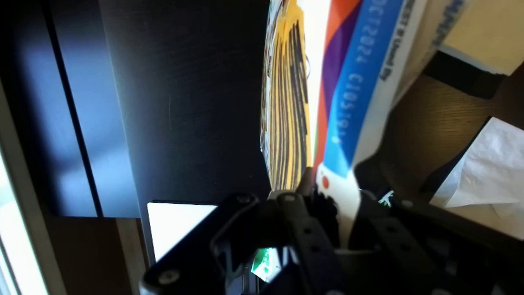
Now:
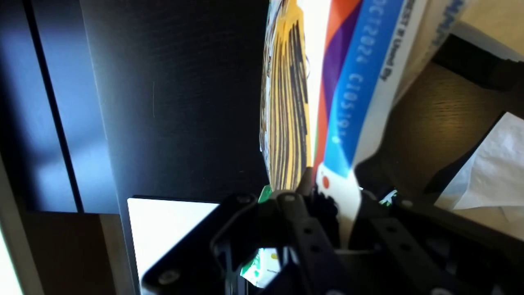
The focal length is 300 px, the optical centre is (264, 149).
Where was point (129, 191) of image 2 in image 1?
[149, 196]
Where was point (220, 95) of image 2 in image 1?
[229, 108]
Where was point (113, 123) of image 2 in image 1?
[134, 134]
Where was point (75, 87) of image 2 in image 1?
[94, 100]
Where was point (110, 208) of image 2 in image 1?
[129, 212]
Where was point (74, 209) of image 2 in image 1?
[94, 214]
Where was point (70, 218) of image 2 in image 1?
[91, 222]
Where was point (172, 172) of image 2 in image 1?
[187, 178]
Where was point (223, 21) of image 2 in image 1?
[231, 42]
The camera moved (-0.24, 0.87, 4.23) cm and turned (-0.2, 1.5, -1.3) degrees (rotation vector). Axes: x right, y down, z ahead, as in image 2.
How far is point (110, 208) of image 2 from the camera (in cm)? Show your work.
Same point in image 1: (129, 212)
Lens distortion: small
Corrected for the turn = (129, 212) rotated by (0.2, -1.5, 1.3) degrees = (118, 208)
Shift in x = 118 - 110 = 8 px, too small to triangulate
Depth by eye ≈ 83.1 cm
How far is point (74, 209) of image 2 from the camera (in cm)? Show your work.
Same point in image 1: (94, 214)
Lens distortion: small
Corrected for the turn = (94, 214) rotated by (0.2, -1.5, 1.3) degrees = (82, 210)
Shift in x = 82 - 74 = 8 px, too small to triangulate
Depth by eye ≈ 84.8 cm
